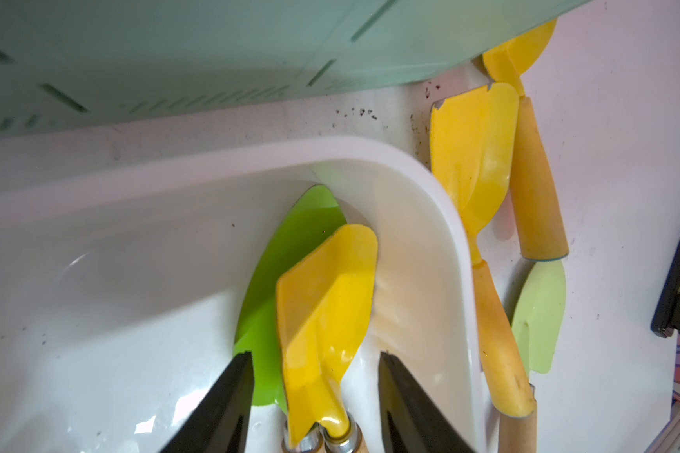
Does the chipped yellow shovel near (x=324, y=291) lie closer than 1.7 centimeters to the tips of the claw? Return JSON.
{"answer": false}
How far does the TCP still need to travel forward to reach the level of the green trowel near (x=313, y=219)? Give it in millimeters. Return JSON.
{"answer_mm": 43}
